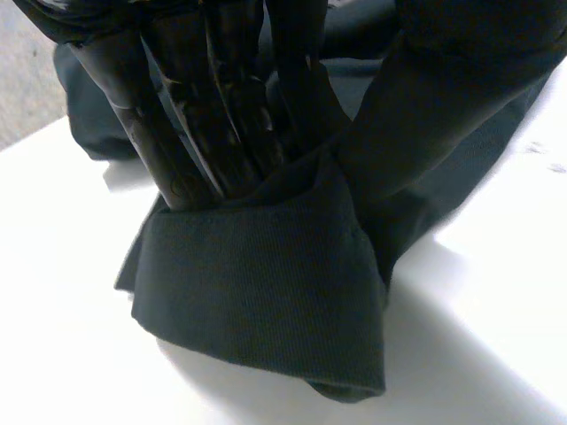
(1) What's the camera depth reading for the spot at (37, 116)? Answer in inches.
Solution: 23.4 in.
(2) In three-dimensional space, how far apart are the spot at (37, 116) and the spot at (27, 83)? Answer in inches.
Solution: 2.1 in.
(3) Give the depth of the spot at (33, 38) relative to the camera. Answer in inches.
Solution: 21.7 in.
(4) Camera distance of the spot at (10, 162)? Answer in inches.
Solution: 19.8 in.
(5) Depth estimate for the spot at (54, 141), please. Answer in inches.
Solution: 20.1 in.
